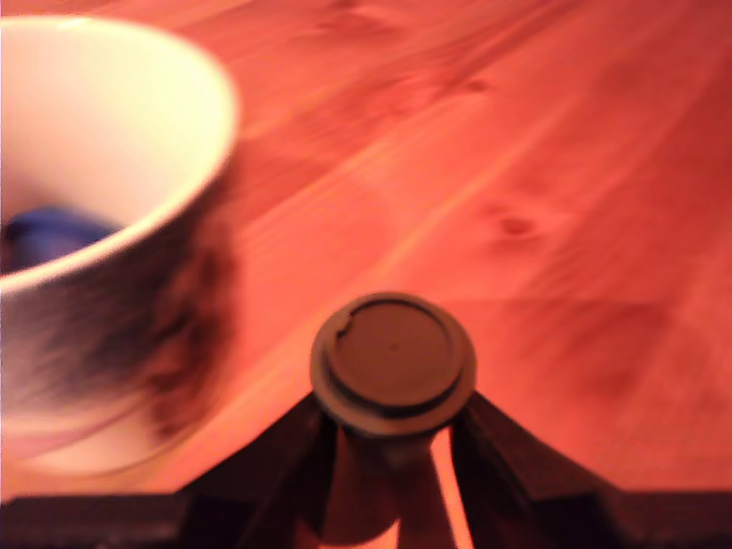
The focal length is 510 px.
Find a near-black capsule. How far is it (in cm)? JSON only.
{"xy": [391, 363], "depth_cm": 10.0}
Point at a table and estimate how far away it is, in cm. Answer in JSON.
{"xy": [548, 172], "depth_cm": 23.2}
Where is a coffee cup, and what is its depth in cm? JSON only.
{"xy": [109, 246], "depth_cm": 7.8}
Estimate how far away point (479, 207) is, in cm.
21.3
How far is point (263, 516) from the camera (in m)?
0.074
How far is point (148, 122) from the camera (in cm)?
12.9
